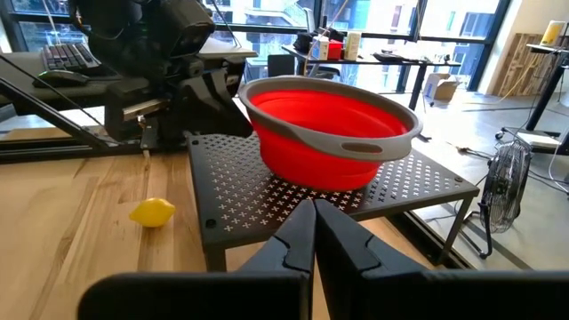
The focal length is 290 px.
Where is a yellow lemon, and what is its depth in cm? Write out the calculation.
Pixel: (153, 212)
Opposite edges: (143, 225), (162, 199)
Size in pixels = sqrt((162 - 143)^2 + (225 - 199)^2) = 32 px
Real size ≈ 4.5 cm
Distance from the camera = focal length * real size / size in pixels = 290 * 4.5 / 32 = 40.8 cm
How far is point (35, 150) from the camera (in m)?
0.590
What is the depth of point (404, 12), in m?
4.011
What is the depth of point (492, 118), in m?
3.845
